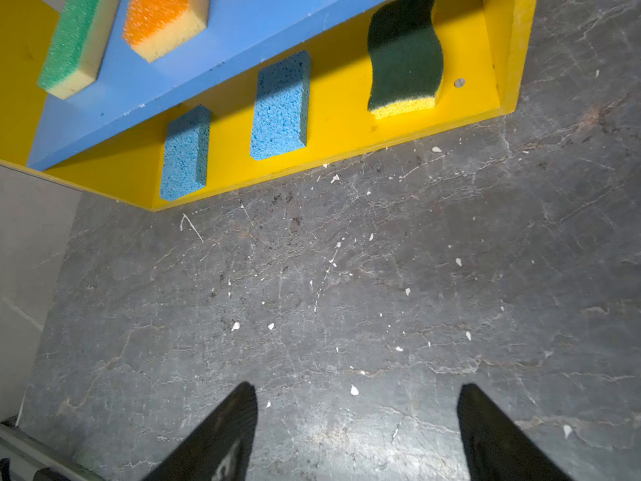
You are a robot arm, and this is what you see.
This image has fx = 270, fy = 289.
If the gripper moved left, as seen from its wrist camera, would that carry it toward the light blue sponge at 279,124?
yes
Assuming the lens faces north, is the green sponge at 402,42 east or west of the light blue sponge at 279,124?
east
